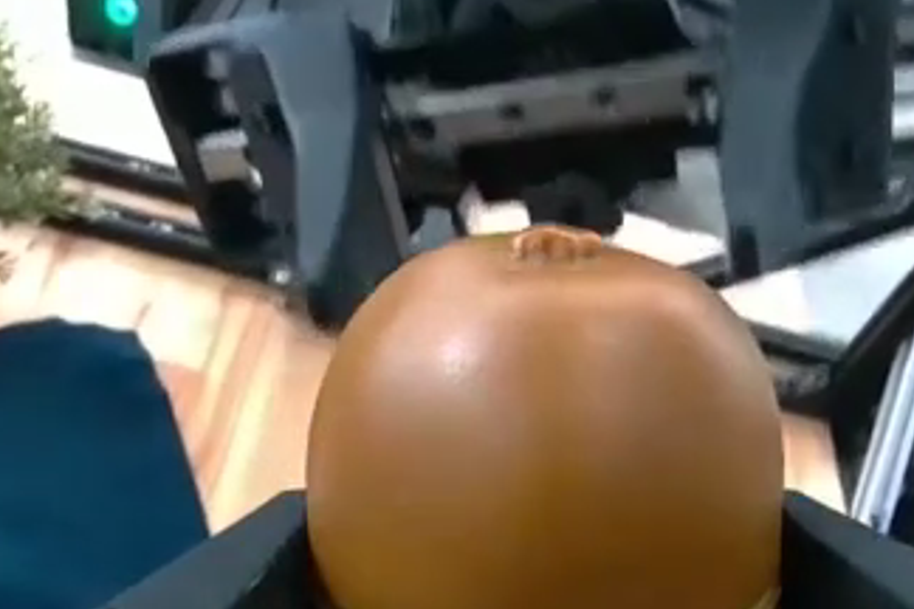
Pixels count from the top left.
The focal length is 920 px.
Q1. need to line up on the smooth brown egg-shaped toy fruit, how much each way
Roughly is fine.
A1. left by 4 mm, up by 16 mm

